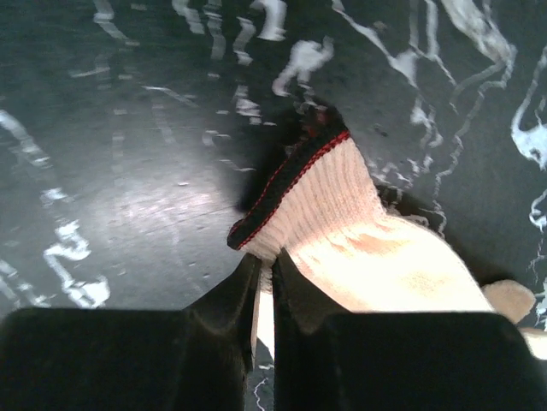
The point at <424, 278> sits 0.16 m from the camera.
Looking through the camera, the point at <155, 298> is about 0.18 m away.
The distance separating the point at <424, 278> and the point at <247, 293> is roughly 0.11 m.
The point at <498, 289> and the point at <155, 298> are 0.19 m apart.
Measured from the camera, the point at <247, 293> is 0.09 m away.
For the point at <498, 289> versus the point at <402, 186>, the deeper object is the point at <498, 289>.
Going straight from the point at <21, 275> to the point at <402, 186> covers 0.19 m.
